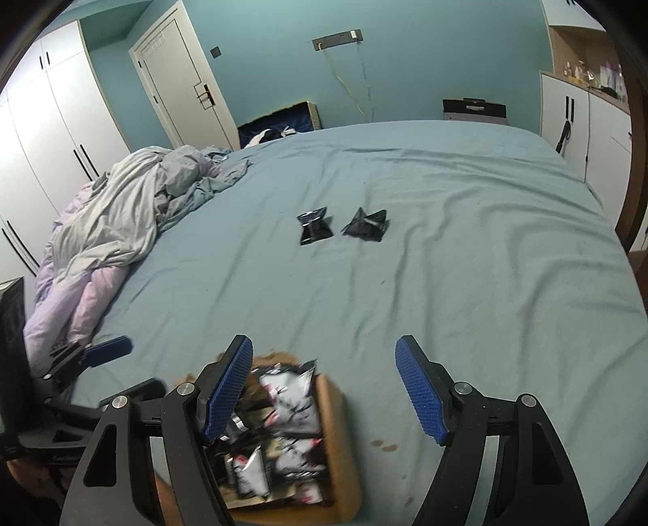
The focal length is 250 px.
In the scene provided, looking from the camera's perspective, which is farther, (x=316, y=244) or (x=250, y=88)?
(x=250, y=88)

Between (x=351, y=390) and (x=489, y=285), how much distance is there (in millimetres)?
214

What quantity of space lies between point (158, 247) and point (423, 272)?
0.668m

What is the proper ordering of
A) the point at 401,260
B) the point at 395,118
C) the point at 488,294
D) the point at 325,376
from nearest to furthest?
1. the point at 325,376
2. the point at 488,294
3. the point at 401,260
4. the point at 395,118

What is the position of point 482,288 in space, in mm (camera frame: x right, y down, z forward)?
(200, 17, 268)

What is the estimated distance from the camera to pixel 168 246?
0.578 metres

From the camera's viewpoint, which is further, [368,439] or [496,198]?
[496,198]

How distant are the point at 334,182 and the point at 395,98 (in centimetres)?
133.0

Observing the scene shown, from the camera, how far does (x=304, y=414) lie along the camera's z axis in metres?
0.162

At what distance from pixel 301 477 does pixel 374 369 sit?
138 mm

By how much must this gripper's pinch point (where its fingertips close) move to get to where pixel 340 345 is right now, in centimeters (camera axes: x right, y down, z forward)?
(1.9, 4.6, 15.2)

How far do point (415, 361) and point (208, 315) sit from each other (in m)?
0.353

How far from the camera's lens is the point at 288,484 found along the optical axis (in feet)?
0.501

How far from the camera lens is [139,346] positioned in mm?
365

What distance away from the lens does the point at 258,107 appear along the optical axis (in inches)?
64.82

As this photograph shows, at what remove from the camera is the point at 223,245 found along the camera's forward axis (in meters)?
0.487

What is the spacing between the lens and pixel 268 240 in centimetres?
45.2

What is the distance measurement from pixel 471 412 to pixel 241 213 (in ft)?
1.909

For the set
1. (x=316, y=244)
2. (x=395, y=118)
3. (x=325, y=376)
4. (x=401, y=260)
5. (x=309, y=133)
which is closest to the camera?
(x=325, y=376)

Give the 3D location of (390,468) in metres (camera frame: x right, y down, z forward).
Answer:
(0.064, 0.184, 0.178)

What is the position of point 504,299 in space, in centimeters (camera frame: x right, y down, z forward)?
(22.3, 3.1, 24.9)

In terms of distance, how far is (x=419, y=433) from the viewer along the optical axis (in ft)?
0.631

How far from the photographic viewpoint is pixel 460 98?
1135 mm

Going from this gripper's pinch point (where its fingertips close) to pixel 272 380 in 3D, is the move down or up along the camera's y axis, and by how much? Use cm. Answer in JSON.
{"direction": "down", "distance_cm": 4.4}

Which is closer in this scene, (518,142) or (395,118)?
(518,142)

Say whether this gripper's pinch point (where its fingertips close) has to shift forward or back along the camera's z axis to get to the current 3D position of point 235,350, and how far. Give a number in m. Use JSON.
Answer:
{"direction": "back", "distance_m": 0.029}

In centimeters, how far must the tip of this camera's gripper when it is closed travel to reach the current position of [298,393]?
6.7
